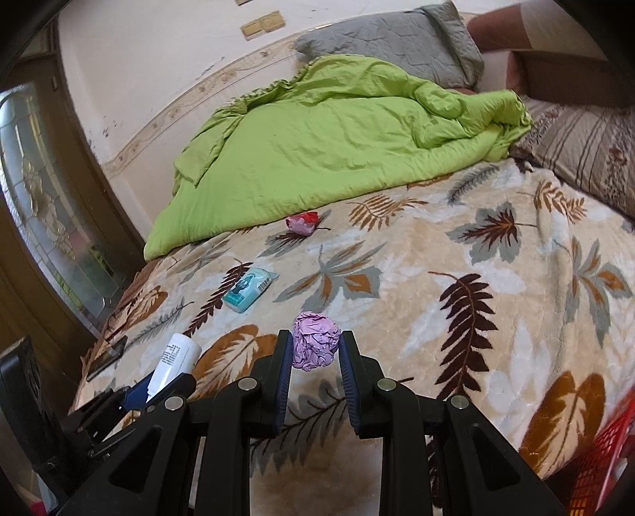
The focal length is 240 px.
[request] Give the depth of the spot at pixel (408, 300) relative to the camera. (Unit: inches) Return JSON.
[reply] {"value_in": 9.7}
[request] Range to the spot at pixel (183, 332) (inches)? Return JSON.
[reply] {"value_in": 14.0}
[request] The spot at pixel (431, 389) closer than the spot at pixel (132, 137)? Return JSON.
[reply] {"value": true}
[request] For this image, determine the depth of the spot at pixel (494, 336). (Unit: inches) Return JSON.
[reply] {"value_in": 6.6}
[request] Estimate the distance between the camera and the spot at pixel (154, 338). (Unit: inches) Return JSON.
[reply] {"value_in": 14.9}
